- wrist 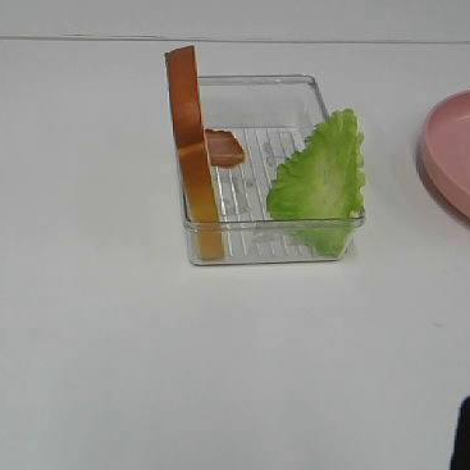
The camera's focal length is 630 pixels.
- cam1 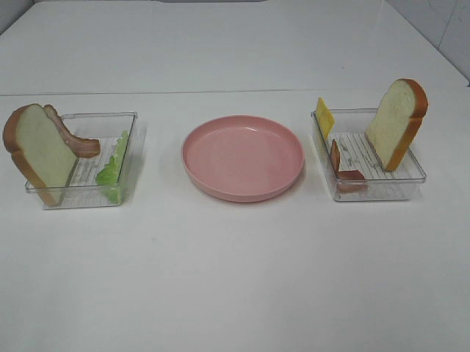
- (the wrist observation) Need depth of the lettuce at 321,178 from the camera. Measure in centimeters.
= 50.9
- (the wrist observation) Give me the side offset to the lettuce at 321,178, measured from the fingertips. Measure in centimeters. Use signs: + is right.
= 10.4
